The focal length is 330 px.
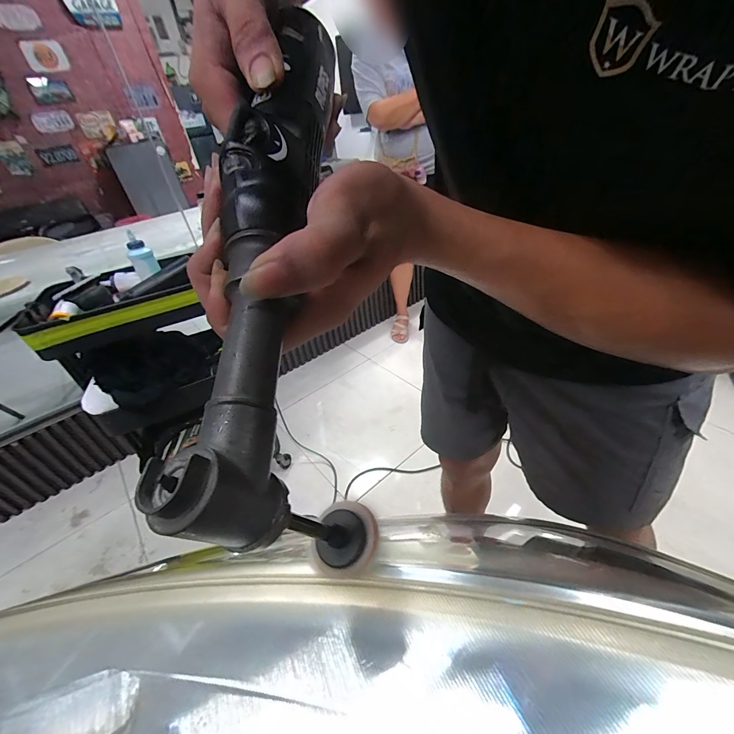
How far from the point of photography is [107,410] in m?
0.90

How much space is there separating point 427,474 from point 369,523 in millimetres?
1171

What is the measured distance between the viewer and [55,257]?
4.522ft

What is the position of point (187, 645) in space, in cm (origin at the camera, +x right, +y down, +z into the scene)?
(-10.2, 15.8, 18.7)

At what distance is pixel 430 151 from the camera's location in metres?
1.38

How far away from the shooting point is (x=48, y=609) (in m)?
0.22

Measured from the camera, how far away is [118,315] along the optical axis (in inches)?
31.45

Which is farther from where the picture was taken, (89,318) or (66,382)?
(66,382)

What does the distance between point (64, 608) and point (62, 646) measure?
0.086 ft

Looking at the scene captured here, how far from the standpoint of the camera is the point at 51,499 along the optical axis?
132.5cm

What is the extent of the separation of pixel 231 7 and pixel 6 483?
176.1cm

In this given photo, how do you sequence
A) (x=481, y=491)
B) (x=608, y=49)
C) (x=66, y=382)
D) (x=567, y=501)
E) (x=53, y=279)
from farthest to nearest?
(x=66, y=382) > (x=53, y=279) > (x=481, y=491) > (x=567, y=501) > (x=608, y=49)

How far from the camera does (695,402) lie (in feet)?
1.22

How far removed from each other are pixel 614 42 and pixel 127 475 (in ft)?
5.75

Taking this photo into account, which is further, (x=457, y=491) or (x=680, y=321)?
(x=457, y=491)

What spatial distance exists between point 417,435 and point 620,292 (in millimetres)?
1305

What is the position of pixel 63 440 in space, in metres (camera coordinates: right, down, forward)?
(-1.190, 0.288, 1.298)

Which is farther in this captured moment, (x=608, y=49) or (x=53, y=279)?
(x=53, y=279)

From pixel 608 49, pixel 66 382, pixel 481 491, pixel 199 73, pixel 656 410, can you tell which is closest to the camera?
pixel 608 49

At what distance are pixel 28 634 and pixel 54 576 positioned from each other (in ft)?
4.37

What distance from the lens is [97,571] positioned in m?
1.08

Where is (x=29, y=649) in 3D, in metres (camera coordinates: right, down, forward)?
(-0.211, 0.178, 0.207)

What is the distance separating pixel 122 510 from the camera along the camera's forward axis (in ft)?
4.12
